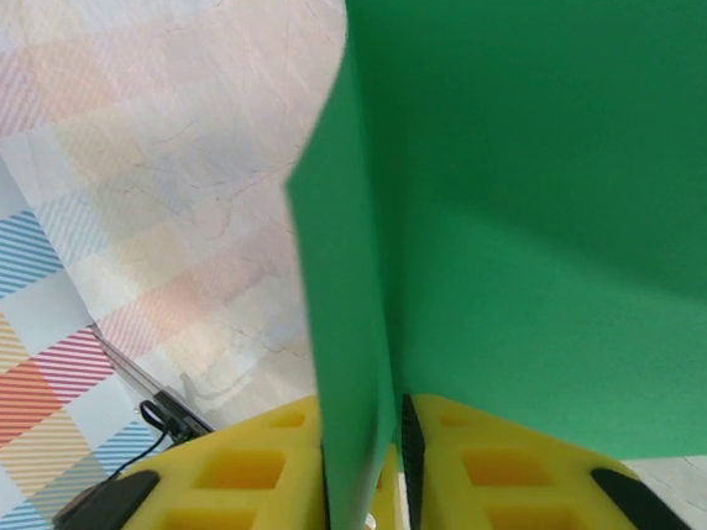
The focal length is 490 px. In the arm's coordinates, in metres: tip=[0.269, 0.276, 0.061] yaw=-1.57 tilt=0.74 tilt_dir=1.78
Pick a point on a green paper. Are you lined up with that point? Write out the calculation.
Green paper: pixel (527, 184)
Where the gripper would land if lowered straight down: (488, 302)
Offset right in the picture ≈ 0.002 m
Offset up in the picture ≈ 0.032 m
Picture right, in the arm's axes = (cos(yaw), sin(yaw)) = (cos(-1.57), sin(-1.57)) = (0.001, -1.000)
Picture up, in the arm's axes = (-sin(yaw), cos(yaw)) = (1.000, 0.001)
Move = offset right · picture right + offset up · picture up = 0.002 · (0.001, -1.000) + 0.032 · (1.000, 0.001) = (0.032, -0.002) m
Target = tip + move = (0.269, 0.276) + (0.032, -0.002) = (0.301, 0.274) m
Length of the move = √(0.032² + (-0.002)²) = 0.032 m
Lined up (within 0.02 m)? 0.032 ≥ 0.02, so no
